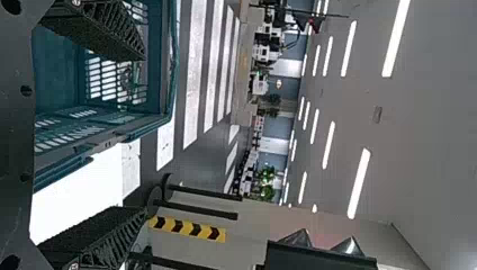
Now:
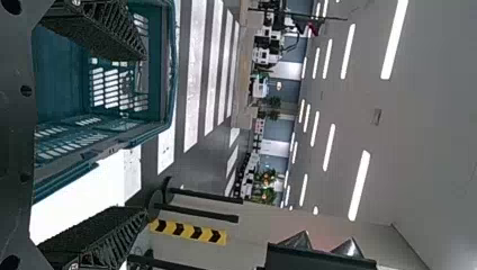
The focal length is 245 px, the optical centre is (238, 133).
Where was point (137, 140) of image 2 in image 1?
[136, 133]
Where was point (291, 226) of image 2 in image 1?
[291, 224]
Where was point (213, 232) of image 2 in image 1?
[212, 229]
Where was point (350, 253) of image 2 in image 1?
[350, 251]
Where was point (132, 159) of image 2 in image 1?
[131, 155]
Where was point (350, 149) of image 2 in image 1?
[350, 147]
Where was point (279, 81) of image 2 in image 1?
[279, 79]
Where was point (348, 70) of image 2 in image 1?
[348, 67]
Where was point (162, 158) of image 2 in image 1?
[161, 154]
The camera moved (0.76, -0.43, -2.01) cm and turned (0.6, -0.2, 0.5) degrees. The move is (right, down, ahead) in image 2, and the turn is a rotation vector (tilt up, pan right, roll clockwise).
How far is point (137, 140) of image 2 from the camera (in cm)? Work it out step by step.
In image 1: (136, 133)
Lens distortion: small
Corrected for the turn = (136, 133) rotated by (-0.6, 0.2, -0.5) degrees = (137, 136)
Disparity in y = 136 - 140 = -4 px, too small to triangulate
Depth ≈ 32.6 cm
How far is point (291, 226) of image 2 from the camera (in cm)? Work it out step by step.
In image 1: (291, 224)
Lens distortion: small
Corrected for the turn = (291, 224) rotated by (-0.6, 0.2, -0.5) degrees = (293, 227)
Disparity in x = 293 - 291 = 2 px, too small to triangulate
Depth ≈ 272.4 cm
